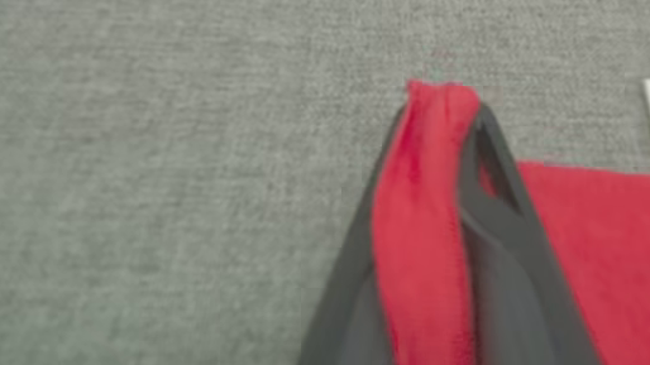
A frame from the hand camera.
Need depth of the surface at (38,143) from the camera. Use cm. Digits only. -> 11.4
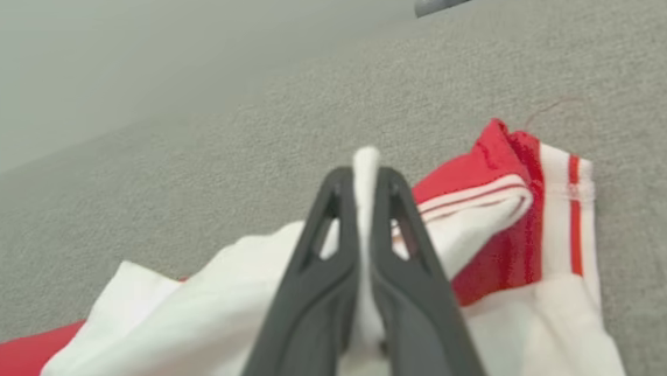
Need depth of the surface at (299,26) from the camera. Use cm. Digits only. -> 72.0
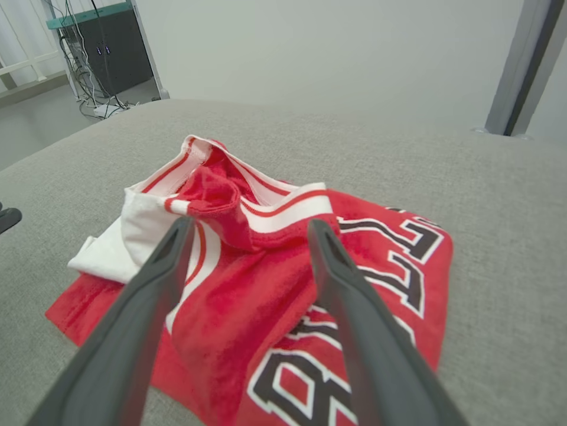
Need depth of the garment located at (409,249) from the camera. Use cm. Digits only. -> 15.3
